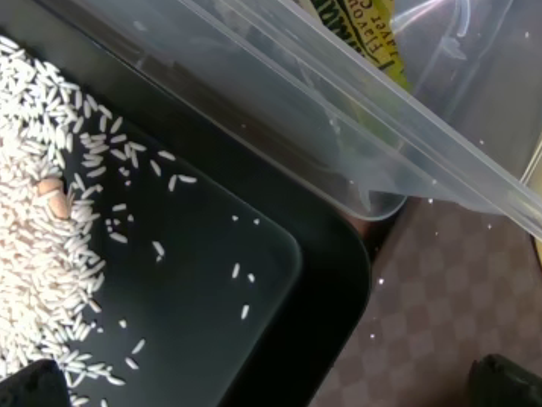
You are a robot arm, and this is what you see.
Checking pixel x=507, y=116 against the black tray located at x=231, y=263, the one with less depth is the black tray located at x=231, y=263.
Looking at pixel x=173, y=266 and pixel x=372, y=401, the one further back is pixel x=372, y=401.
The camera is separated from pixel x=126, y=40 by 161 millimetres.
